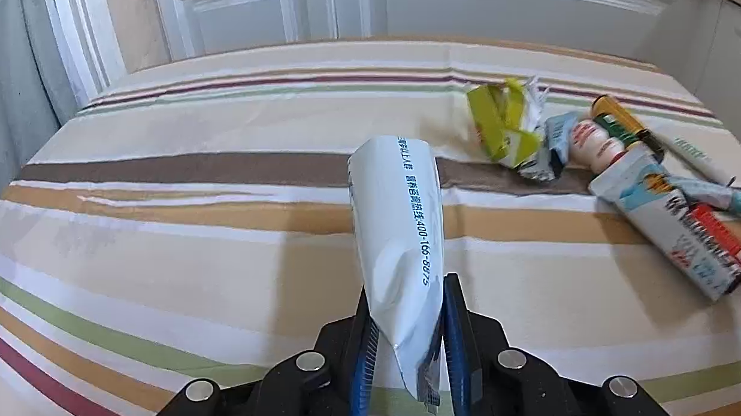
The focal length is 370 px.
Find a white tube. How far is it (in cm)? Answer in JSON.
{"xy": [392, 174], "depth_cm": 13.1}
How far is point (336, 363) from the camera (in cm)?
7.9
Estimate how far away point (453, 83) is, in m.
0.305
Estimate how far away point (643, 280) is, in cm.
15.4
